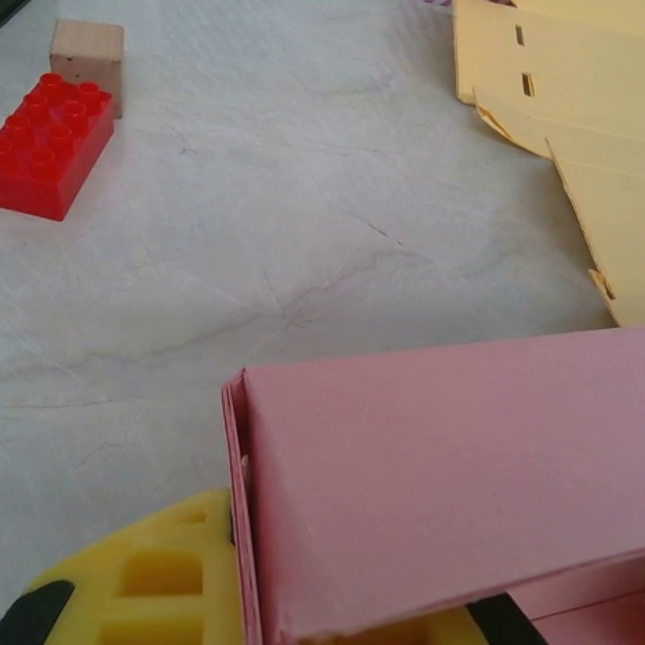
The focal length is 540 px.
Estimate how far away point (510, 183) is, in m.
0.277
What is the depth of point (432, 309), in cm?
21.6
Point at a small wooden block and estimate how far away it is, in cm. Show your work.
Pixel: (87, 51)
Endpoints: (51, 67), (121, 69)
Span in pixels = √((121 - 51)² + (69 - 67)²) = 70 px
True span ≈ 3.0 cm
Depth = focal length × true span / span in pixels = 540 × 3.0 / 70 = 23.1 cm
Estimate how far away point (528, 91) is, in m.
0.330
